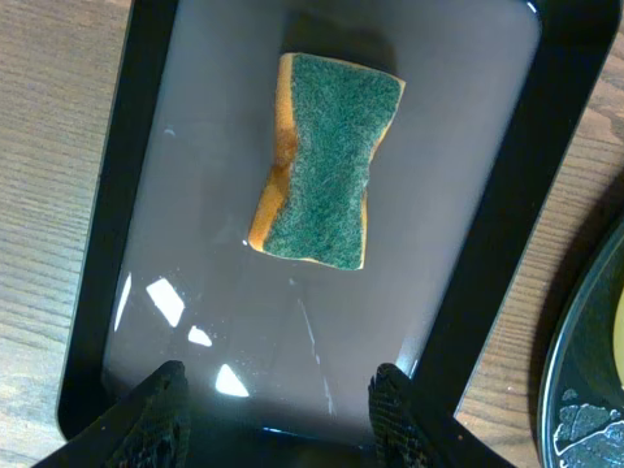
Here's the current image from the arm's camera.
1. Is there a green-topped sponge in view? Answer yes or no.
Yes
